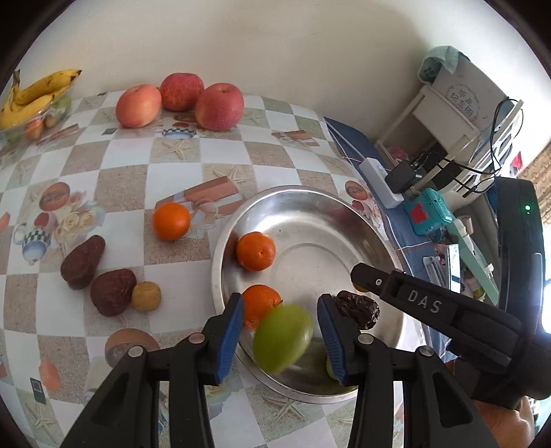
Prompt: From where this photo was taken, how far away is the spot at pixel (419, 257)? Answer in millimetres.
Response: Around 350 mm.

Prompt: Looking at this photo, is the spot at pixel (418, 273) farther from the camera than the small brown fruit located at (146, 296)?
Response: Yes.

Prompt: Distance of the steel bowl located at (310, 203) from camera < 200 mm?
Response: No.

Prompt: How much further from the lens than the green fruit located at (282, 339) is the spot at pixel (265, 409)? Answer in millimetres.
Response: Around 27 mm.

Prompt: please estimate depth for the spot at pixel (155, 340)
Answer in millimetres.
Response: Around 136 mm.

